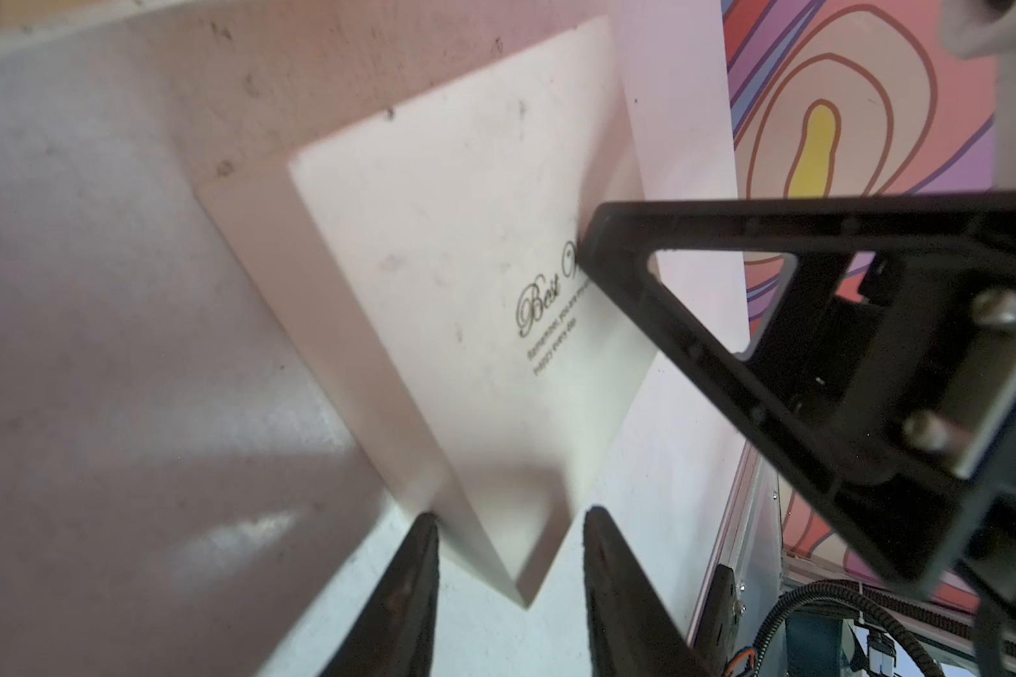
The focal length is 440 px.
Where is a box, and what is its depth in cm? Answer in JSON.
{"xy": [401, 240], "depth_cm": 6.4}
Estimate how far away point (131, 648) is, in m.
0.068
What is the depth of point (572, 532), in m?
0.171
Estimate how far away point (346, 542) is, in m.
0.096
